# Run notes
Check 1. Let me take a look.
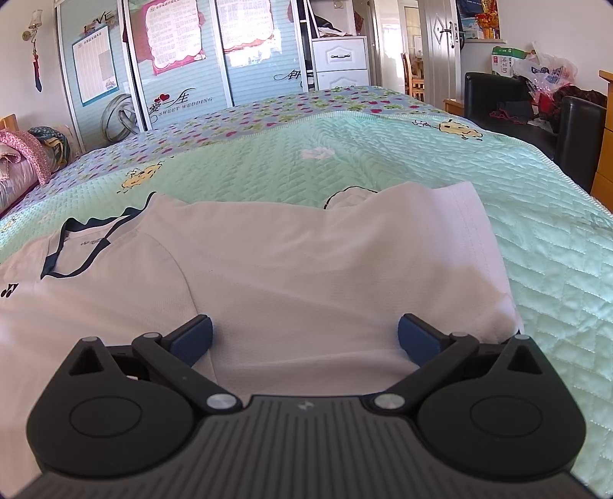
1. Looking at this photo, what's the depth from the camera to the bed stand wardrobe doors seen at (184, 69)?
About 64.7 inches from the camera.
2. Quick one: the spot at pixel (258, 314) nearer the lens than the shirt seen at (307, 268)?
Yes.
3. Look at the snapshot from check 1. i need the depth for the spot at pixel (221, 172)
Close to 14.7 inches.
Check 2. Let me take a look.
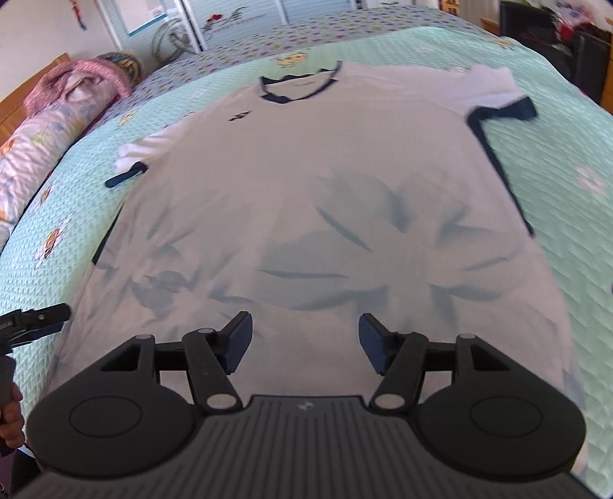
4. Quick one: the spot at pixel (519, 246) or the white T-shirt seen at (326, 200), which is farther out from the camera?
The white T-shirt seen at (326, 200) is farther.
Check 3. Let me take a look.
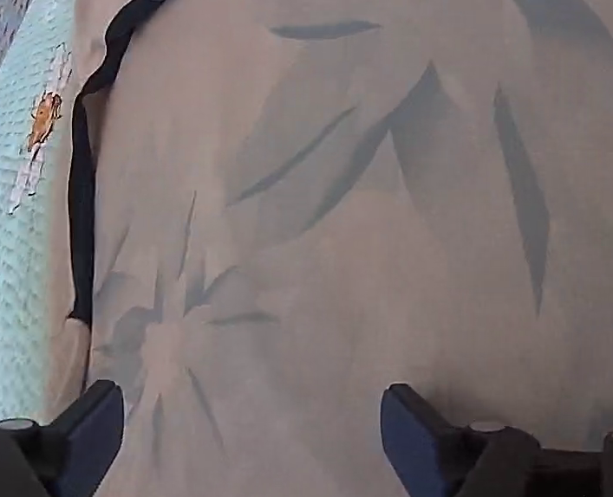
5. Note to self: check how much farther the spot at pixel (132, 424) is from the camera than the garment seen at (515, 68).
Roughly 4.8 inches.
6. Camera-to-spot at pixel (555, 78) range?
About 6.0 inches.
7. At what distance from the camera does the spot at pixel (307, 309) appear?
I'd estimate 8.1 inches.
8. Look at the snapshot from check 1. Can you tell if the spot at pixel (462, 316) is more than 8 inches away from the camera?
No.
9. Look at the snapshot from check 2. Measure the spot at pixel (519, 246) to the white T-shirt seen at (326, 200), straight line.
7.1 inches
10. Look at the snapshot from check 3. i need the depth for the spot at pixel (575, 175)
Estimated at 5.6 inches.
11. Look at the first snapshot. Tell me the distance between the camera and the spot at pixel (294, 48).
65.6 inches.
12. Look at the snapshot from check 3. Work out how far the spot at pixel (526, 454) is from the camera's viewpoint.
Maybe 3.6 inches.
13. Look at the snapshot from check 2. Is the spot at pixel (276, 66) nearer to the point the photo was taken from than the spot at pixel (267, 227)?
No.
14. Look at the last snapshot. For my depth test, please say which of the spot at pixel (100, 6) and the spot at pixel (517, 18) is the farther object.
The spot at pixel (100, 6) sits farther back.
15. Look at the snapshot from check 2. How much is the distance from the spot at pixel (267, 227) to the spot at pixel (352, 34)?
Somewhere around 32.3 inches.
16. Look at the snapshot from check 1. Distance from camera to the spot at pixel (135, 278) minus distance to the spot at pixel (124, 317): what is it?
Around 1.4 inches, I think.
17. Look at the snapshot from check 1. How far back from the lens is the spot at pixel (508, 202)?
8.2 inches from the camera.
